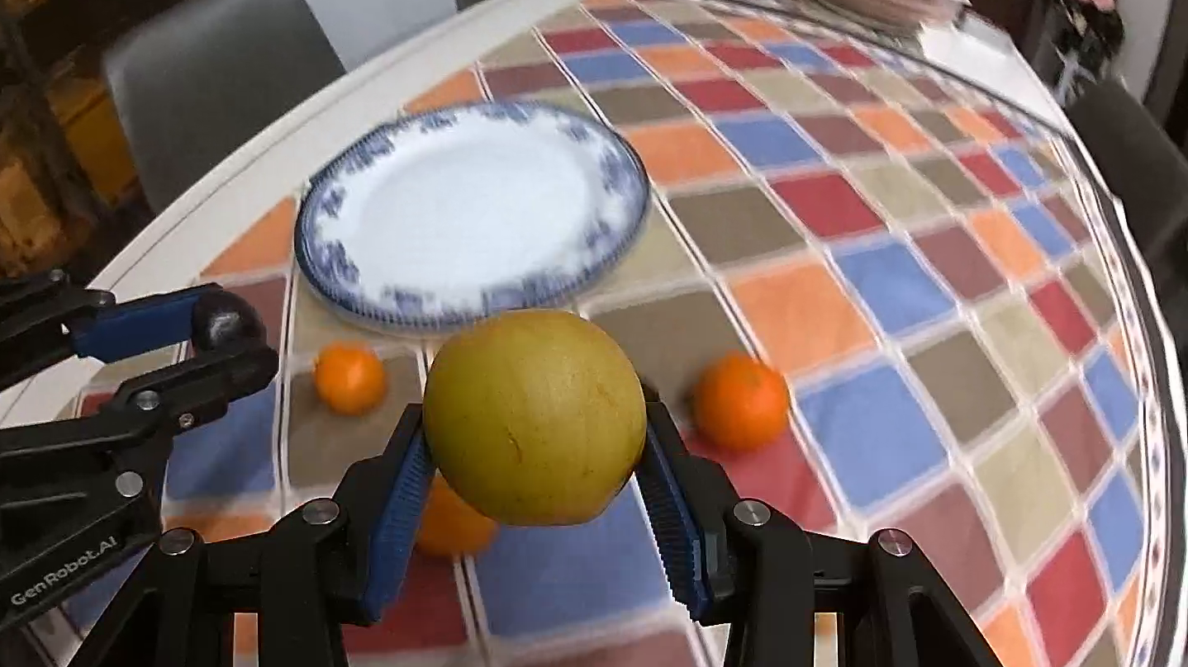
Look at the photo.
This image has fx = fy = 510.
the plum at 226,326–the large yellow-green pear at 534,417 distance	11.4 cm
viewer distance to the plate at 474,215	30.2 cm
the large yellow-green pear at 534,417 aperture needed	4.5 cm
